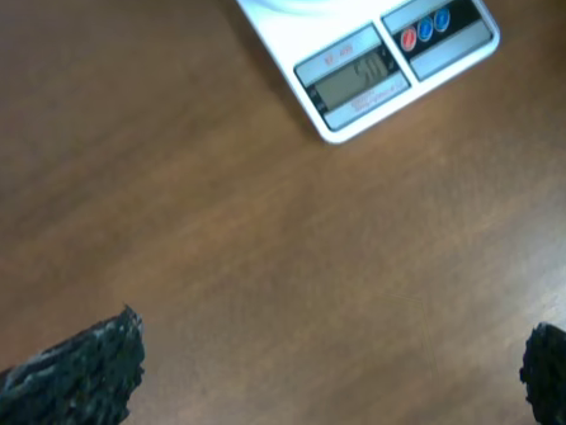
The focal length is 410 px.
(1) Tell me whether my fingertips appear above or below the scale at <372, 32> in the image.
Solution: below
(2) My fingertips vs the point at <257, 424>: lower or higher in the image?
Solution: higher
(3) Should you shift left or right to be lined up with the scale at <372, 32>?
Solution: right
